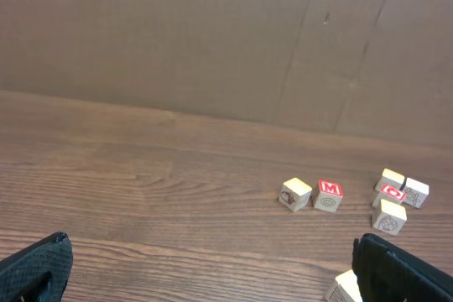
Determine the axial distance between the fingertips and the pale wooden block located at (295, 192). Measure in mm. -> Projected onto the approach axis, the distance from the fingertips to the pale wooden block located at (295, 192) comes to 231 mm.
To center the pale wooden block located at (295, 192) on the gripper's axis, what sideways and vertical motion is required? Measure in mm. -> Aligning the claw with the pale wooden block located at (295, 192) in the gripper frame takes 114 mm right and 136 mm down.
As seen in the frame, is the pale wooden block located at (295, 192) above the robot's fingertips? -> Yes.
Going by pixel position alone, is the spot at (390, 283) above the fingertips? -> No.
